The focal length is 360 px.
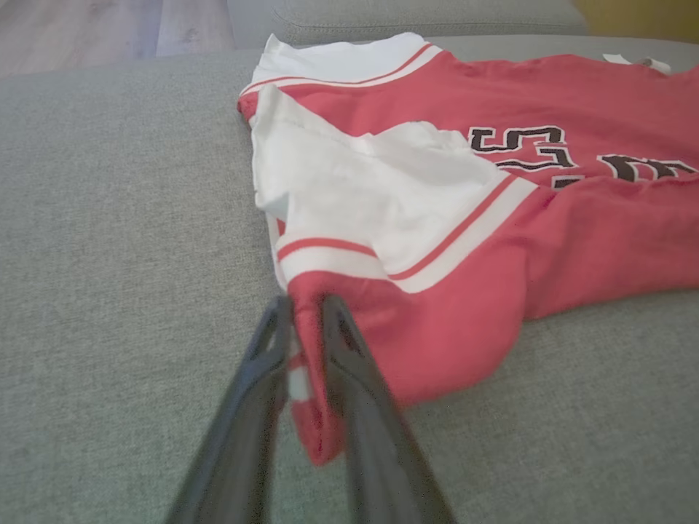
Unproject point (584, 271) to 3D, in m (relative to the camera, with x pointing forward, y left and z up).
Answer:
(0.168, -0.103, -0.005)

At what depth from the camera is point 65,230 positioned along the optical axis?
0.157 m

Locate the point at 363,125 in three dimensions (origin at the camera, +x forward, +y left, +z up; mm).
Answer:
(227, -8, 85)

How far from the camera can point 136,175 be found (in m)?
0.185

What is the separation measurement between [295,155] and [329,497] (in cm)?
14.4

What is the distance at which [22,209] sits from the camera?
163mm

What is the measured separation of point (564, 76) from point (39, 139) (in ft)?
1.246

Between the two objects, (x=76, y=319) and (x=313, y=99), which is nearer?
(x=76, y=319)

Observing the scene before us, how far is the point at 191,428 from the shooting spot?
11.6cm

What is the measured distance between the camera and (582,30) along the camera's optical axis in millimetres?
631

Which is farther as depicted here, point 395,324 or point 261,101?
point 261,101

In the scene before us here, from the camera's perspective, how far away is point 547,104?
0.839 feet

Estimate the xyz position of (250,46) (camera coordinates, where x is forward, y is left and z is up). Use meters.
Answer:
(0.611, 0.173, 0.377)

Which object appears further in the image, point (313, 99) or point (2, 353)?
point (313, 99)

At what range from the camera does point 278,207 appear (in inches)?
6.07

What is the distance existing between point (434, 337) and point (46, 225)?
18.8cm

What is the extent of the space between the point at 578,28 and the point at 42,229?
2.601 feet

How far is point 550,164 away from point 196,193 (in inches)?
7.78

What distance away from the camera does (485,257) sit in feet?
0.523

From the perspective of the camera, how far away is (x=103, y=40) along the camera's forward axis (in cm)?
118.1

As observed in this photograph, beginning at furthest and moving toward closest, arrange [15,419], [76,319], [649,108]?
[649,108] > [76,319] > [15,419]

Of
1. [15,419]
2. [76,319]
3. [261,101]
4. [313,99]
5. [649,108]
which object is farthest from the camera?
[649,108]
